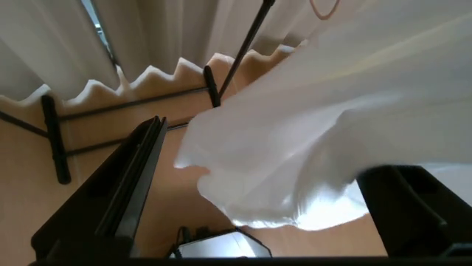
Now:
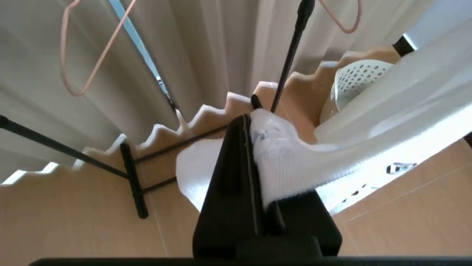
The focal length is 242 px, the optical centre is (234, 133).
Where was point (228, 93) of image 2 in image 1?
[180, 59]
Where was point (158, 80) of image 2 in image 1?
[98, 28]
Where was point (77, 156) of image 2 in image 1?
out of view
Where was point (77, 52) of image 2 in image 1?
out of view
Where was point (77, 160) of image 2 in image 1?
out of view
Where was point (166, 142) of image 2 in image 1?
[102, 101]
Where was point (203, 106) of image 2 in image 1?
[150, 67]
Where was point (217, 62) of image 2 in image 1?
[171, 21]
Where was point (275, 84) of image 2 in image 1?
[231, 59]
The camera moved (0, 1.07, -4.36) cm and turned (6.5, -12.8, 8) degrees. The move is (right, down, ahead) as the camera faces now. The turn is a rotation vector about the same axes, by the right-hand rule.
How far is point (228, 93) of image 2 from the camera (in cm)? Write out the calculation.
In image 1: (180, 59)
Lens distortion: small
With the camera's turn undone = (180, 59) rotated by (-6.5, 12.8, -8) degrees = (228, 94)
Shift in y = 94 - 93 = 1 px, too small to triangulate
Estimated depth: about 135.8 cm
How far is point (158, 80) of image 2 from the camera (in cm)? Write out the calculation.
In image 1: (98, 28)
Lens distortion: small
With the camera's turn undone = (98, 28) rotated by (-6.5, 12.8, -8) degrees = (156, 81)
Shift in x = 156 - 158 = -2 px, too small to triangulate
Estimated depth: about 88.2 cm
